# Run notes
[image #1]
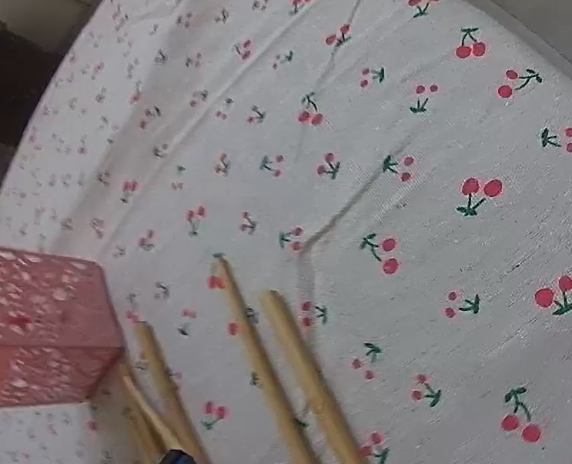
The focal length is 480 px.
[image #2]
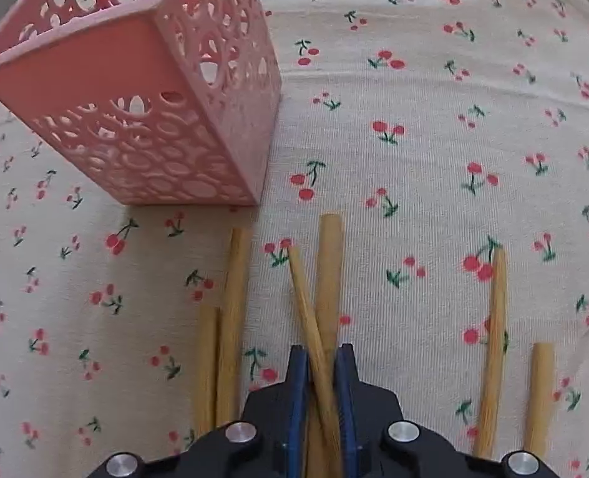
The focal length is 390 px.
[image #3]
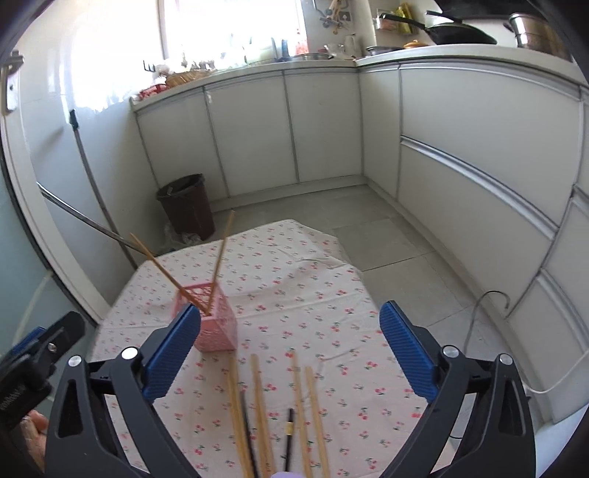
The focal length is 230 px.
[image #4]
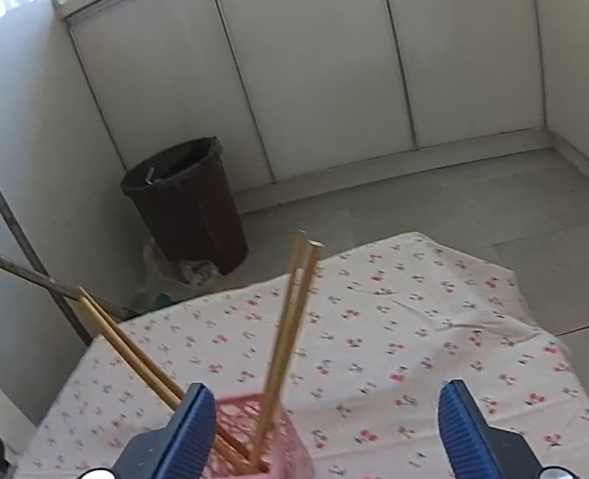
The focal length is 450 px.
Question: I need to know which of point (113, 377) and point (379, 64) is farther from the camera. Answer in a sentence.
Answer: Point (379, 64) is further away.

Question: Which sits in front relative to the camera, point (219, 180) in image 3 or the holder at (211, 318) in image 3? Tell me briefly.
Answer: Looks like the holder at (211, 318) in image 3.

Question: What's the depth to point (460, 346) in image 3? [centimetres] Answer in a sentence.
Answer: It's roughly 47.2 cm from the lens.

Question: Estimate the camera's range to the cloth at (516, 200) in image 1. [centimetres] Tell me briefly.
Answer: About 14.5 cm from the camera.

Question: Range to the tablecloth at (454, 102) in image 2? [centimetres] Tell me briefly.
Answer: Estimated at 15.7 cm.

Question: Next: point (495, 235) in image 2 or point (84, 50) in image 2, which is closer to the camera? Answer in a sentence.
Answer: Point (84, 50) in image 2 is nearer.

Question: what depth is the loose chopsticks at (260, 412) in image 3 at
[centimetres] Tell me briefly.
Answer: 24.5 cm from the camera.

